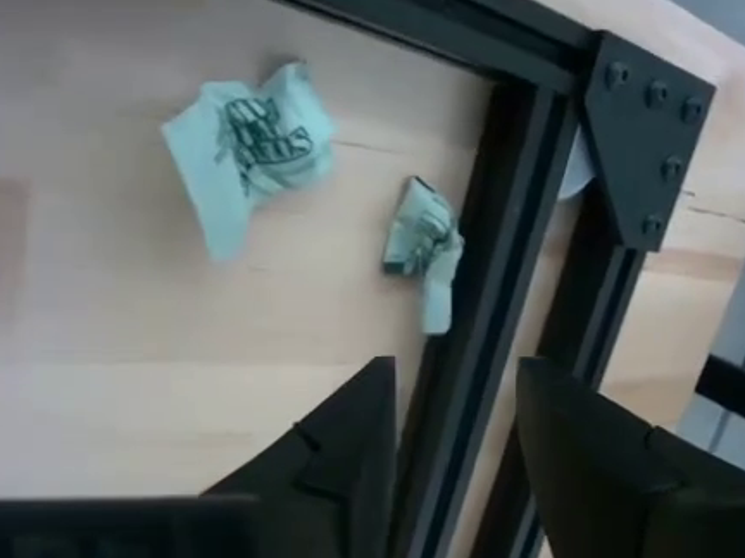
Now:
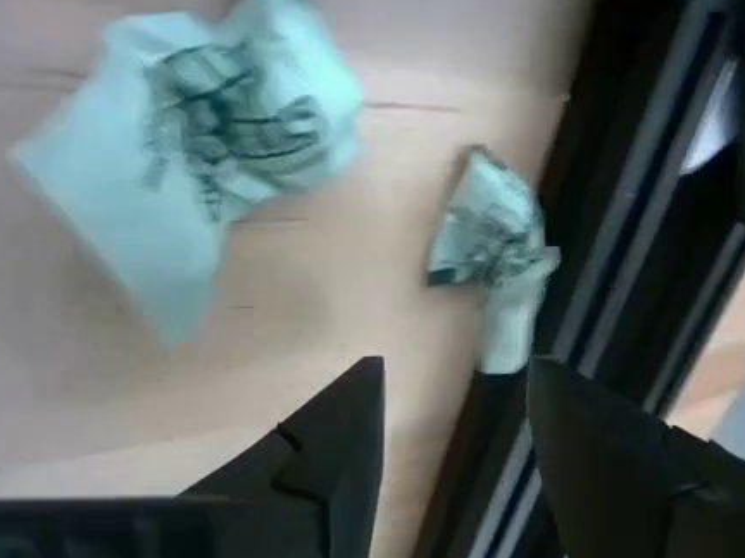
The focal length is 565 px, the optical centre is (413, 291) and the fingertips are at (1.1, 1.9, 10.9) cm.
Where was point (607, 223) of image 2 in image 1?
[504, 228]
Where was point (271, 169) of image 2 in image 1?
[281, 170]
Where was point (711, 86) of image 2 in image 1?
[569, 144]
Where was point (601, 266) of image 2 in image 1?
[503, 259]
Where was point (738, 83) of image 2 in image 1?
[587, 143]
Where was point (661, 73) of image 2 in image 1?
[527, 131]
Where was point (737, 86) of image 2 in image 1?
[586, 145]
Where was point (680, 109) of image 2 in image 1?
[547, 155]
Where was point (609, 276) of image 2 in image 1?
[513, 270]
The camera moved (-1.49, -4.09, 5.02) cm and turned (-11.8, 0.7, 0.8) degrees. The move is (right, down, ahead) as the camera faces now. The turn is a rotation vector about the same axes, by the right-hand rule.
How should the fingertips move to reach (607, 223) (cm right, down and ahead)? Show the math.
Match in image 1: (504, 228)
Lens distortion: small
Corrected for the turn = (504, 228) rotated by (11.8, -0.7, -0.8) degrees = (499, 105)
Parallax in y = 105 − 223 = -118 px
Pixels from centre = 105 − 291 = -186 px
Depth = (focal length × move down − pixels from centre × move ahead) ÷ parallax = (565 × (-4.09) − (-186) × 5.02) ÷ (-118) = (-2310.85 − (-933.72)) ÷ (-118) = -1377.13 ÷ (-118) = 11.7 cm
Right of the camera = (x − centre x) × depth ÷ focal length = (607 − 413) × 11.7 ÷ 565 = 4.0 cm
Down from the camera = (y − centre y) × depth ÷ focal length = (223 − 291) × 11.7 ÷ 565 = -1.4 cm
From the fingertips = (right, down, depth) − fingertips = (4.0, -1.4, 11.7) − (1.1, 1.9, 10.9) = (2.9, -3.3, 0.8) cm
If I closed now, would that point be between the fingertips? no
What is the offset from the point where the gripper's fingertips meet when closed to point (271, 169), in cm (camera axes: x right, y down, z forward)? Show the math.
Match in image 1: (281, 170)
Lens distortion: small
Corrected for the turn = (281, 170) rotated by (11.8, -0.7, -0.8) degrees = (262, 42)
Parallax in y = 42 − 169 = -127 px
Pixels from centre = 42 − 291 = -249 px
Depth = (focal length × move down − pixels from centre × move ahead) ÷ parallax = (565 × (-4.09) − (-249) × 5.02) ÷ (-127) = (-2310.85 − (-1249.98)) ÷ (-127) = -1060.87 ÷ (-127) = 8.4 cm
Right of the camera = (x − centre x) × depth ÷ focal length = (271 − 413) × 8.4 ÷ 565 = -2.1 cm
Down from the camera = (y − centre y) × depth ÷ focal length = (169 − 291) × 8.4 ÷ 565 = -1.8 cm
From the fingertips = (right, down, depth) − fingertips = (-2.1, -1.8, 8.4) − (1.1, 1.9, 10.9) = (-3.2, -3.7, -2.5) cm
If I closed now, would that point be between the fingertips? no
